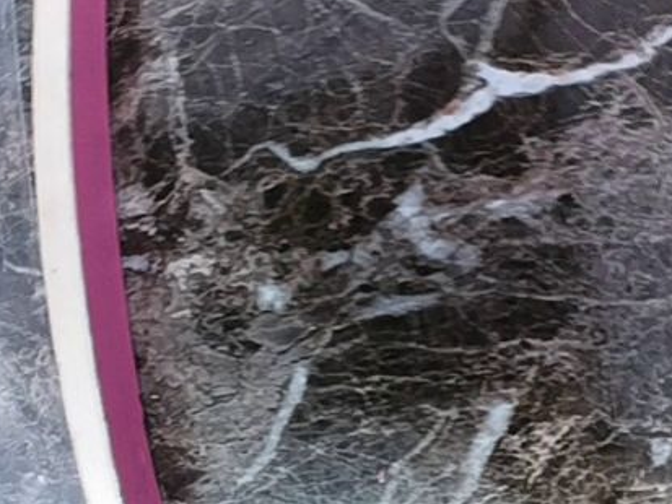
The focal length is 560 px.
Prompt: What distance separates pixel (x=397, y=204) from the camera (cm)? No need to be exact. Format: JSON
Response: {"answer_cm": 14}

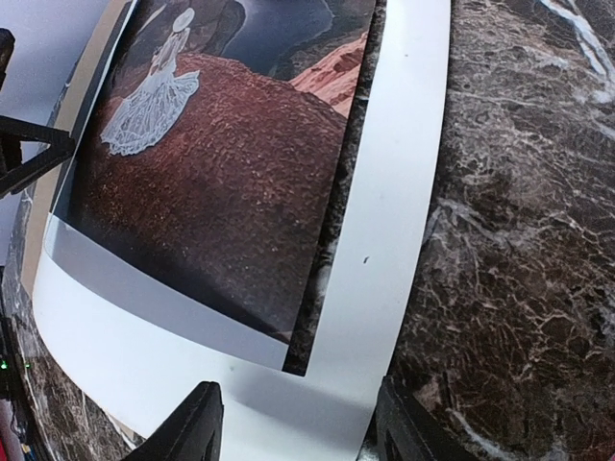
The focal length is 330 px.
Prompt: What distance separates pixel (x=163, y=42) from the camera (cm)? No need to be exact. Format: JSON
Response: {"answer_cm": 20}

